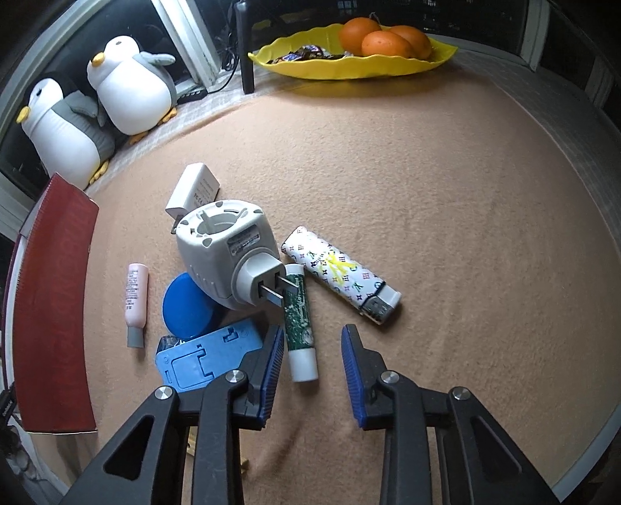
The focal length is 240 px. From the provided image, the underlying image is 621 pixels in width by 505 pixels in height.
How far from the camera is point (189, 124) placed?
27.0cm

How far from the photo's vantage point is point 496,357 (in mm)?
118

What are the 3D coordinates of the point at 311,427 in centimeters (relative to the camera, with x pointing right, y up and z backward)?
(0.0, -9.8, -12.5)

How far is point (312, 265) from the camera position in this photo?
0.498ft

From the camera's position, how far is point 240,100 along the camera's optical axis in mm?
265

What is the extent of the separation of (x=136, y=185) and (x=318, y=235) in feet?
0.866

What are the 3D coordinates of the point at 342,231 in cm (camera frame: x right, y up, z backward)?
(2.2, 2.7, -16.7)

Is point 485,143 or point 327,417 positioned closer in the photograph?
point 327,417

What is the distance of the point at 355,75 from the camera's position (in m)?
0.216

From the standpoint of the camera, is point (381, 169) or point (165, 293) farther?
point (381, 169)

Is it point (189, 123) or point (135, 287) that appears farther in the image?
point (189, 123)

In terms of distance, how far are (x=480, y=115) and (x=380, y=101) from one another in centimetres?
13.3

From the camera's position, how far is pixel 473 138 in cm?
18.3

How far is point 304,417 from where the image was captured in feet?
0.421

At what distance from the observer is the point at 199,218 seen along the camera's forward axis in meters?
0.136

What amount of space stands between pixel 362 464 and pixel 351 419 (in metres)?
0.035

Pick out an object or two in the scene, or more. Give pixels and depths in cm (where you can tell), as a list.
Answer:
- pink tube (136, 299): 16.0 cm
- green-and-white tube (299, 326): 13.5 cm
- white charger (194, 190): 16.7 cm
- yellow dish (349, 62)
- patterned white lighter (342, 276): 14.5 cm
- blue phone stand (206, 357): 13.4 cm

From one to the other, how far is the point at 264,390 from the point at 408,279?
115mm
